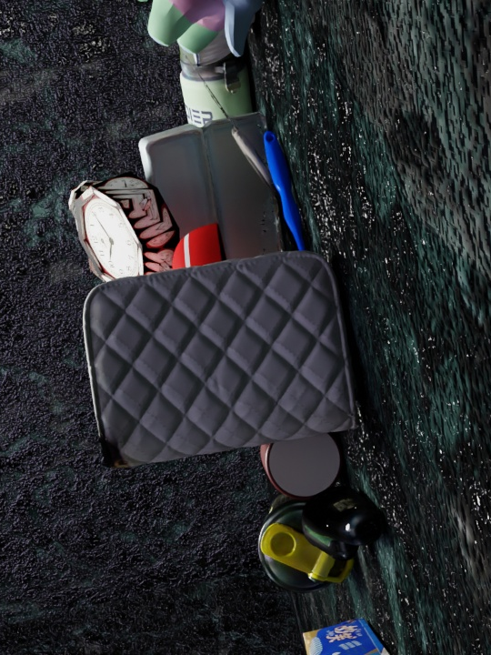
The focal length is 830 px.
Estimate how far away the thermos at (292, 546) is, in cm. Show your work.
Edges: (277, 497), (344, 579)
True size across the line of sight ≈ 11.9 cm
Size in pixels = √((344 − 277)² + (579 − 497)²) = 106 px
Distance from the camera = focal length × true size ÷ size in pixels = 830 × 11.9 ÷ 106 = 93.2 cm
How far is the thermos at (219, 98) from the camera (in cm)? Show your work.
Edges: (181, 47), (269, 186)
True size across the line of sight ≈ 18.7 cm
Size in pixels = √((269 − 181)² + (186 − 47)²) = 165 px
Distance from the camera = focal length × true size ÷ size in pixels = 830 × 18.7 ÷ 165 = 94.1 cm
